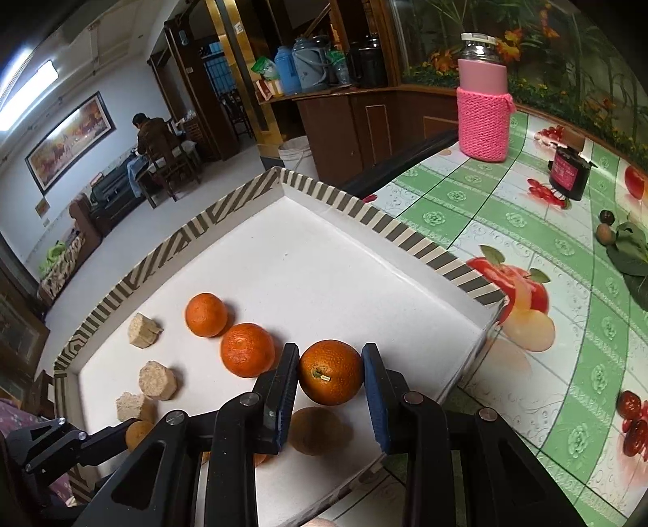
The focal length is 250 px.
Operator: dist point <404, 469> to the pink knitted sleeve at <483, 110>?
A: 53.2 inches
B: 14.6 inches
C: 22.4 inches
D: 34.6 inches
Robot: B
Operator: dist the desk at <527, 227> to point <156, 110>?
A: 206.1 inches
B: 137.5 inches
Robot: A
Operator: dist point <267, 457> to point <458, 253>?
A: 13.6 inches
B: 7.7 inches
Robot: B
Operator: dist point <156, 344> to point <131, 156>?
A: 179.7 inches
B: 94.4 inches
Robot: A
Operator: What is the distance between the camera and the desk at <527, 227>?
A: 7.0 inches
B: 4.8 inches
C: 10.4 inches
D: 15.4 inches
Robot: A
